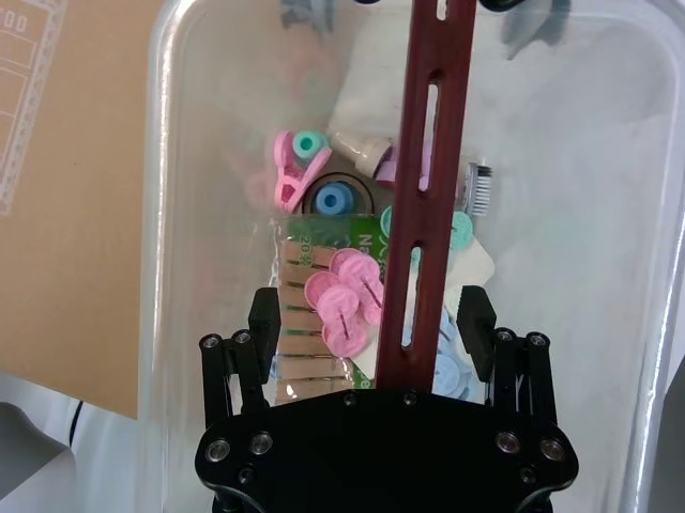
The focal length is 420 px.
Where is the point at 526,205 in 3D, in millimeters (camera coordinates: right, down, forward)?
(126, -35, 285)

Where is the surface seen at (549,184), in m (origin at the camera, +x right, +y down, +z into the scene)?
(0.138, -0.048, 0.276)

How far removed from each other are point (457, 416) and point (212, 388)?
7.8 cm

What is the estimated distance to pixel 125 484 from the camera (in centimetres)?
54.7

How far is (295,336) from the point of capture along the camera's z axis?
26.3 centimetres

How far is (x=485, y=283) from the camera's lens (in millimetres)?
298

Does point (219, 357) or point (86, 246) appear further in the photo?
point (86, 246)

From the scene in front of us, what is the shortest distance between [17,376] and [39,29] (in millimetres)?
289

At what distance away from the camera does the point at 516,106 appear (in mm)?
267

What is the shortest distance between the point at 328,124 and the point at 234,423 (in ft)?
0.768

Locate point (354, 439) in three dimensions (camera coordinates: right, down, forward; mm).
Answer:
(4, 48, 110)

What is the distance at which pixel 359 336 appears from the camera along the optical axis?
0.845ft

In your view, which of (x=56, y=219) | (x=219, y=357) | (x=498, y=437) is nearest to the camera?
(x=498, y=437)

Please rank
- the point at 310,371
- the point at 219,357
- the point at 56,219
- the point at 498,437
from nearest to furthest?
the point at 498,437 < the point at 219,357 < the point at 310,371 < the point at 56,219

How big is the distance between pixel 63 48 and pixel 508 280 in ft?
1.259

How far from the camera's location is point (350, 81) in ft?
0.958

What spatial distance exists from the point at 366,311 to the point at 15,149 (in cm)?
31.4

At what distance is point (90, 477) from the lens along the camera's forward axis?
518mm

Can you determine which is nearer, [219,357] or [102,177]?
[219,357]

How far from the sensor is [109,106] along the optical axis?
12.98 inches

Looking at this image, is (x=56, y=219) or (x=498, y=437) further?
(x=56, y=219)

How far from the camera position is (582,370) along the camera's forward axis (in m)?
0.278

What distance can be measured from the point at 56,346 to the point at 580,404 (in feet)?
1.348
